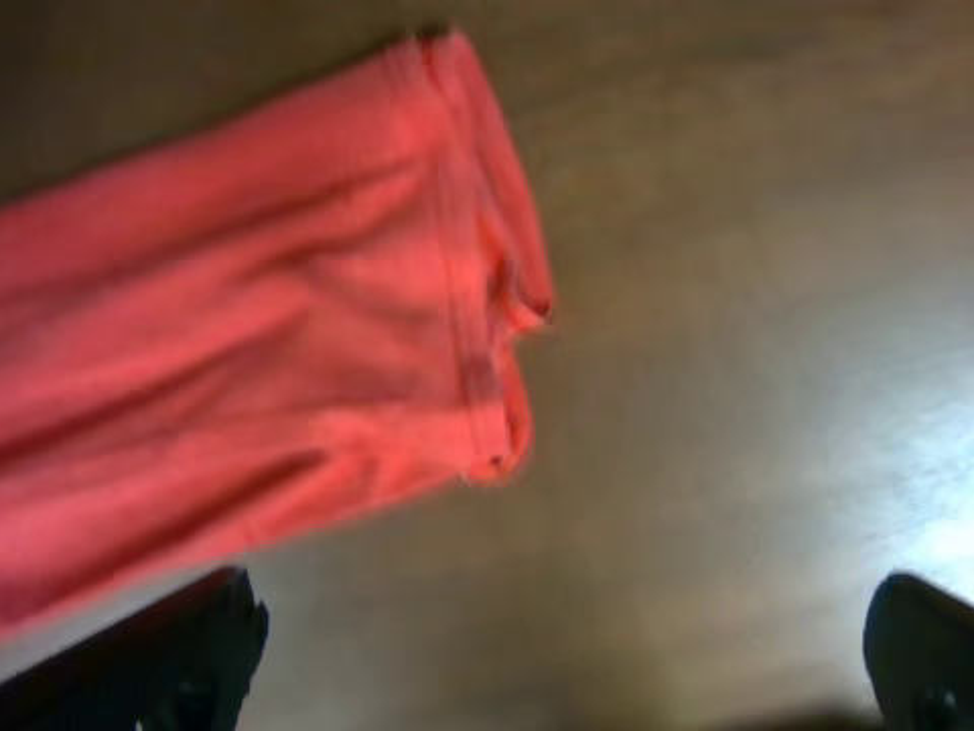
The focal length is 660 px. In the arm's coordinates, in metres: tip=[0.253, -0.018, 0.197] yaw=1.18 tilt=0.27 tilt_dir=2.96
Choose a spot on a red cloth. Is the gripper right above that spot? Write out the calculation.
Red cloth: pixel (224, 323)
Going straight down, the gripper lands at: (592, 367)
Error right in the picture ≈ -0.162 m
Error up in the picture ≈ 0.020 m
Picture right, in the arm's axes = (cos(yaw), sin(yaw)) = (cos(1.18), sin(1.18)) = (0.381, 0.925)
Picture up, in the arm's axes = (-sin(yaw), cos(yaw)) = (-0.925, 0.381)
Move = error right * picture right + error up * picture up = -0.162 * (0.381, 0.925) + 0.020 * (-0.925, 0.381) = (-0.080, -0.142) m
Goal = tip + move = (0.253, -0.018) + (-0.080, -0.142) = (0.173, -0.160) m
Length of the move = sqrt((-0.080)^2 + (-0.142)^2) = 0.163 m
Lined up (within 0.02 m)? 0.163 >= 0.02, so no
